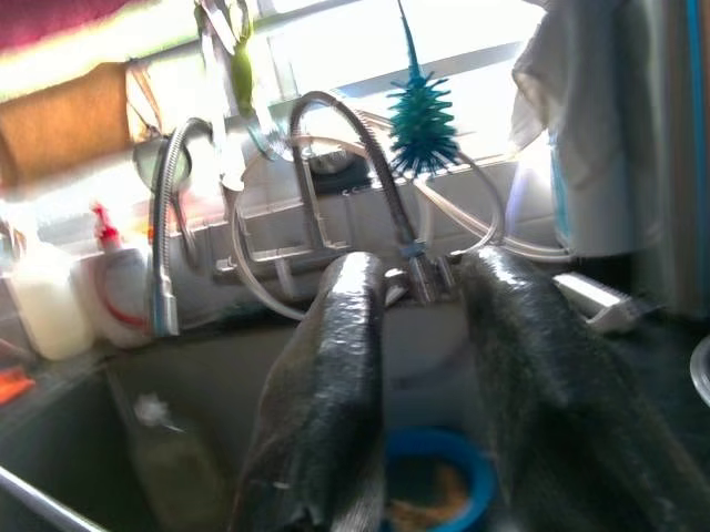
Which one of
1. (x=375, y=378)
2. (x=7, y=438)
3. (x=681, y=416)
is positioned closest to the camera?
(x=375, y=378)

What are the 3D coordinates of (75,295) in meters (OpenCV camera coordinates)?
(-0.398, 0.058, 0.639)

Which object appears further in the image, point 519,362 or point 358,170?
point 358,170

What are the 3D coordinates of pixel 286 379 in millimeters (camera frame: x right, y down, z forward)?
(-9, 17, 62)

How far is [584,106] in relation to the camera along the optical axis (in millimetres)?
358

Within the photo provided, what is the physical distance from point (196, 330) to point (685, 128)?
0.545 metres

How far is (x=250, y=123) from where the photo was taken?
495 mm

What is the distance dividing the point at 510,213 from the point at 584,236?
0.124 metres

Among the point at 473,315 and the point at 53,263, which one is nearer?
the point at 473,315

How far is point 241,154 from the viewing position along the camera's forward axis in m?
0.523

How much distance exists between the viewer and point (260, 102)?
49.4cm

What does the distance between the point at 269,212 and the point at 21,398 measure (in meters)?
0.356

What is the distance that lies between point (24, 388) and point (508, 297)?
0.639m

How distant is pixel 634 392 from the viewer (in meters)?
0.059

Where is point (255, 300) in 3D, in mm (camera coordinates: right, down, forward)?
(-123, 58, 568)

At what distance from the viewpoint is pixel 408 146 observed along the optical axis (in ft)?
1.194

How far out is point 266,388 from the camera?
0.064 meters

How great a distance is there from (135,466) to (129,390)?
104mm

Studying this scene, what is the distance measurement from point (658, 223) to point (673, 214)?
21 millimetres

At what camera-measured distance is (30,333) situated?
2.046 ft

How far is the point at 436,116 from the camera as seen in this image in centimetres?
35.4

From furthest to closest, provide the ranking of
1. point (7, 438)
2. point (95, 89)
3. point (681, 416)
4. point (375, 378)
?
point (95, 89) → point (7, 438) → point (681, 416) → point (375, 378)

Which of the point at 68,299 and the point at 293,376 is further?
the point at 68,299
